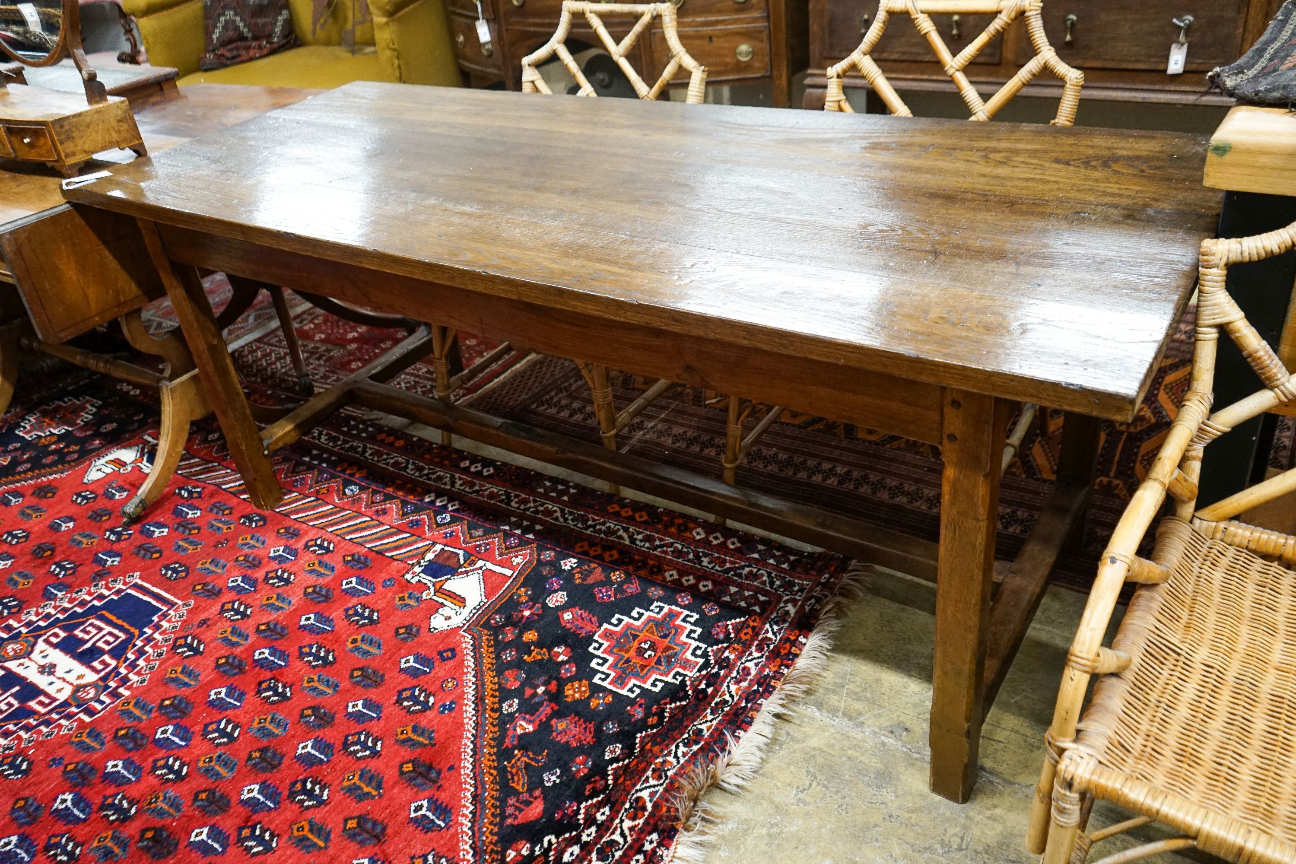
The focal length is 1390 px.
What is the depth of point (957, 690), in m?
2.173
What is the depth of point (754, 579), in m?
2.721
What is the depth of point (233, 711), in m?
2.563
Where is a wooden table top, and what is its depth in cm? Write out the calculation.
Location: (734, 222)
Edge pixels: (73, 191), (1192, 276)
Apparent size = √((1192 - 73)² + (276 - 191)²) = 1122 px
Actual size ≈ 182.0 cm
Distance from the camera = focal length × actual size / apparent size = 1390 × 182.0 / 1122 = 225.5 cm
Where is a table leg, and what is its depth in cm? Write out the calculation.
Location: (966, 583)
Edge pixels: (950, 797), (973, 393)
Apparent size = √((973 - 950)² + (797 - 393)²) = 405 px
Actual size ≈ 60.5 cm
Distance from the camera = focal length × actual size / apparent size = 1390 × 60.5 / 405 = 207.6 cm
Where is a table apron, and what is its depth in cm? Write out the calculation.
Location: (592, 335)
Edge pixels: (165, 244), (936, 412)
Apparent size = √((936 - 165)² + (412 - 244)²) = 789 px
Actual size ≈ 124.9 cm
Distance from the camera = focal length × actual size / apparent size = 1390 × 124.9 / 789 = 220.0 cm
